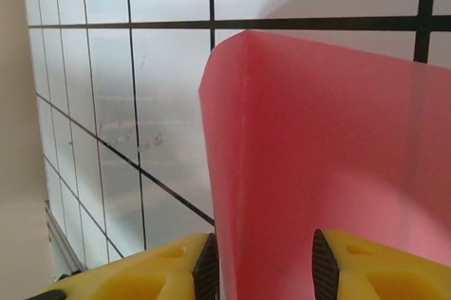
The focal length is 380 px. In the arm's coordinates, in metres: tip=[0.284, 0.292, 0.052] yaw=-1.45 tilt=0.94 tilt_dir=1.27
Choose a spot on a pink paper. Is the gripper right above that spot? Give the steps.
Pink paper: at (393, 151)
Going straight down, the gripper lands at: (365, 209)
Gap right in the image ≈ 0.009 m
Gap up in the image ≈ 0.020 m
Image right, in the arm's axes = (cos(yaw), sin(yaw)) = (cos(-1.45), sin(-1.45)) = (0.121, -0.993)
Image up, in the arm's axes = (-sin(yaw), cos(yaw)) = (0.993, 0.121)
Move = gap right × image right + gap up × image up = 0.009 × (0.121, -0.993) + 0.020 × (0.993, 0.121) = (0.021, -0.007) m
Target = tip + move = (0.284, 0.292) + (0.021, -0.007) = (0.305, 0.285) m
Distance to move = √(0.021² + (-0.007)²) = 0.022 m
Lined up (within 0.02 m)? 0.022 ≥ 0.02, so no
